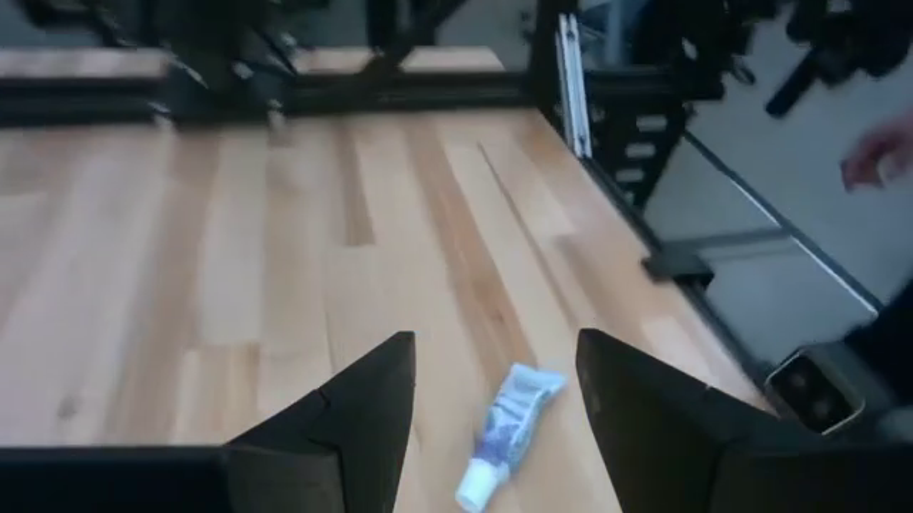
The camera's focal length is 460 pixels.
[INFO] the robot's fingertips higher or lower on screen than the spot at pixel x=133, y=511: higher
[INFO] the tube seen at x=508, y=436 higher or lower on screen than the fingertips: lower
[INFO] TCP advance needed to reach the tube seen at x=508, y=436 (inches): 4
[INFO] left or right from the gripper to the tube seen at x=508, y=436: right
